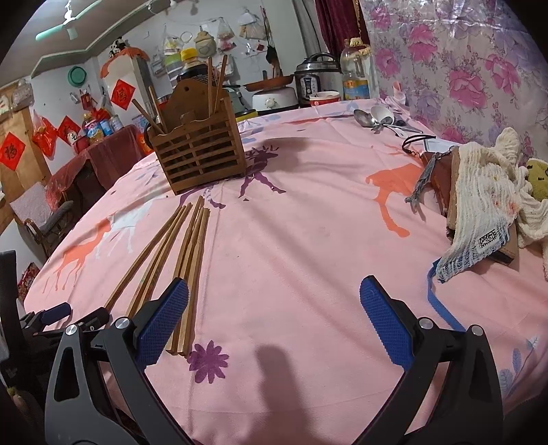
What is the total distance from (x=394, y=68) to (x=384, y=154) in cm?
45.6

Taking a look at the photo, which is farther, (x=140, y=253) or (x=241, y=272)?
(x=140, y=253)

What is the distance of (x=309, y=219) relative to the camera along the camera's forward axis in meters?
0.215

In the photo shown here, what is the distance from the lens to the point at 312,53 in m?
1.744

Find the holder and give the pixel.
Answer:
(200, 150)

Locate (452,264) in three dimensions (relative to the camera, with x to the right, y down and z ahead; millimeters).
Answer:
(139, 35, 117)

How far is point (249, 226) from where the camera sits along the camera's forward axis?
22.9 cm

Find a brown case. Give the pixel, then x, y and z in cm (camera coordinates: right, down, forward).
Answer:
(453, 191), at (16.9, -2.6, 14.4)

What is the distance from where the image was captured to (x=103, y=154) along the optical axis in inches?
52.29

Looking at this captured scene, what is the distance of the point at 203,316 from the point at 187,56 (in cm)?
43.1

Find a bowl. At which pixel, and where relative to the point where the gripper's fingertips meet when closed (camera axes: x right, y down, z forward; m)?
(324, 97), offset (0.179, -0.474, 0.526)

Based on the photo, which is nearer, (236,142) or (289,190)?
(289,190)

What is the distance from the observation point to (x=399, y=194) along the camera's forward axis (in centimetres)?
20.6

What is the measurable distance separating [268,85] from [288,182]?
0.767m

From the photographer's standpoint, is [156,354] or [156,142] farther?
[156,142]

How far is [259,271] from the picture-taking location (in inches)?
6.92

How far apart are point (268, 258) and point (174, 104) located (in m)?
0.333

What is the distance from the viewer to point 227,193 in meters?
0.303

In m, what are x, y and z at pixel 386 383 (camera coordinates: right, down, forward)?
(0.065, 0.095, 0.080)

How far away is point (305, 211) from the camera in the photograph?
0.227 metres
